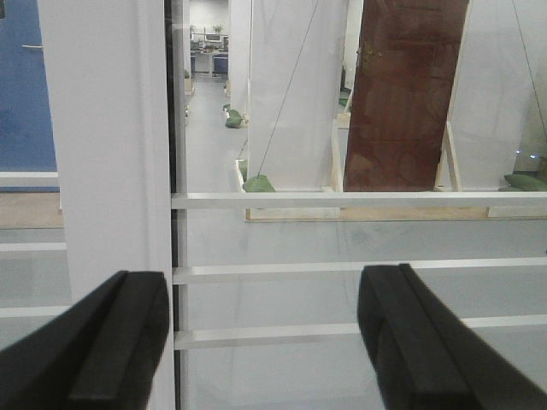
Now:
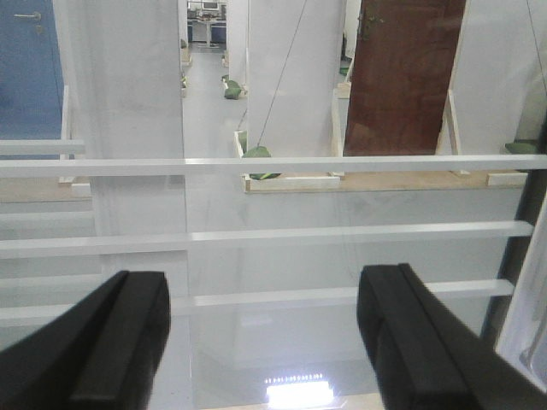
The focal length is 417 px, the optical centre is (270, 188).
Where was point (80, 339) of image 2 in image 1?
on the gripper
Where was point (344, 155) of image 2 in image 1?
[344, 184]
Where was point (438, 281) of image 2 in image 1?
hidden
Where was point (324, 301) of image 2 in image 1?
[326, 335]
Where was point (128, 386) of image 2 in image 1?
on the gripper
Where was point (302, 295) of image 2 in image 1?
[303, 329]
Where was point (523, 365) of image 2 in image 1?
hidden
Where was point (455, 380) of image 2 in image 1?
on the gripper
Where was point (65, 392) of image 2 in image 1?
on the gripper
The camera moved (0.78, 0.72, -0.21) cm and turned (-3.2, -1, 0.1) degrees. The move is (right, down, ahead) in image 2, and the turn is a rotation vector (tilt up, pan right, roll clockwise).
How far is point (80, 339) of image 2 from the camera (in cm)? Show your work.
In image 1: it moves with the camera, so can't triangulate
Depth by eye ≈ 8.1 cm
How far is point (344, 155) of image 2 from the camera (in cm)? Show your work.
In image 1: (344, 184)
Lens distortion: small
With the camera's turn undone = (344, 184) rotated by (3.2, 1, -0.1) degrees = (352, 160)
Shift in x = 352 - 344 = 8 px, too small to triangulate
Depth by eye ≈ 42.4 cm
